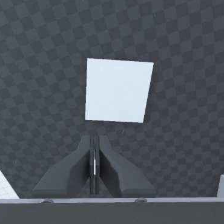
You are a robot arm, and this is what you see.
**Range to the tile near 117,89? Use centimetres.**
Approximately 22.2 centimetres.

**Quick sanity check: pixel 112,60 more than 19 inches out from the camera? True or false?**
False.

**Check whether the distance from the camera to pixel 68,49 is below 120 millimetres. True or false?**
False.

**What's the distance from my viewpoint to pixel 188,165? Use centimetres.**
Approximately 28.5 centimetres.

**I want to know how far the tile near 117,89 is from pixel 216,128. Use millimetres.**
Approximately 159 millimetres.

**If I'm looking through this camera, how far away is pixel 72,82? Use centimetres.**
Approximately 21.8 centimetres.

